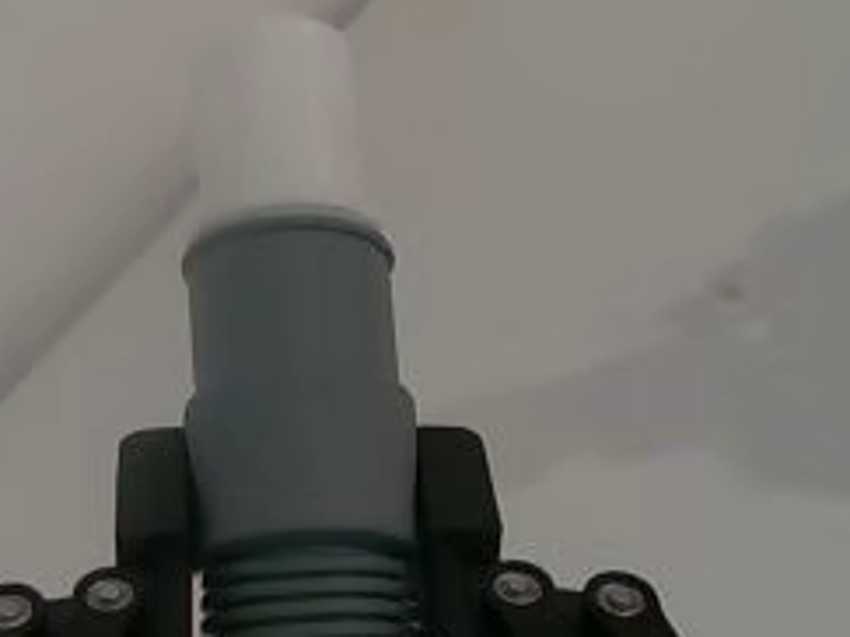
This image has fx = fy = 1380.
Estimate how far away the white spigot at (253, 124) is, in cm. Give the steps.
Actual size ≈ 1.9 cm
Edges: (195, 128), (356, 118)
Size in the image = √((356 - 195)² + (128 - 118)²) = 161 px
Distance = focal length × actual size / size in the image = 1380 × 1.9 / 161 = 16.3 cm
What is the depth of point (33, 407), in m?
0.383
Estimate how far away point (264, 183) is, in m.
0.154
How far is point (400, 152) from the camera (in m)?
0.427
